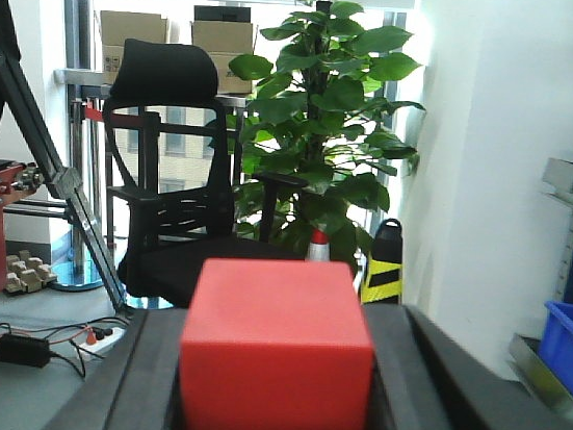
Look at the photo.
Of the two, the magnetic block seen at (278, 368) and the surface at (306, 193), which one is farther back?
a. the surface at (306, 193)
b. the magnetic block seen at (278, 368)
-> a.
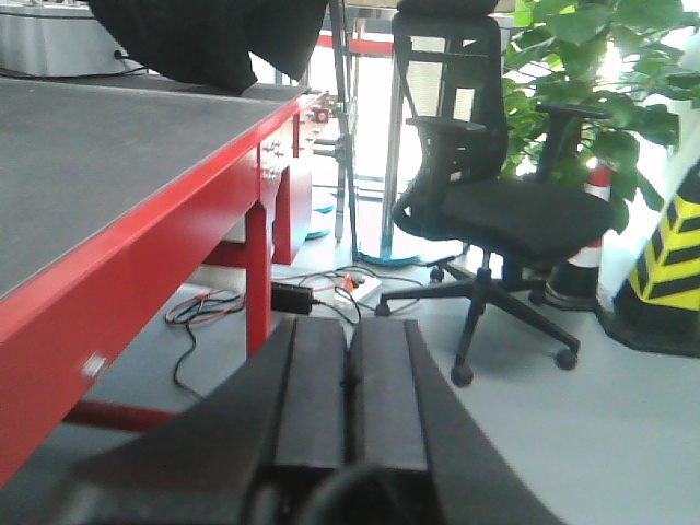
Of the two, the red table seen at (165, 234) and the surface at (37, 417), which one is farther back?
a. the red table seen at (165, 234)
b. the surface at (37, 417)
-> a.
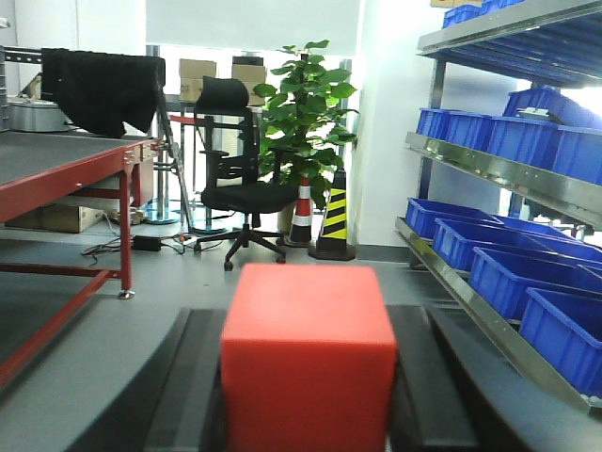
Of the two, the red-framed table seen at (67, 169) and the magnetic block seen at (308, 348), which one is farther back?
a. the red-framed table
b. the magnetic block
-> a.
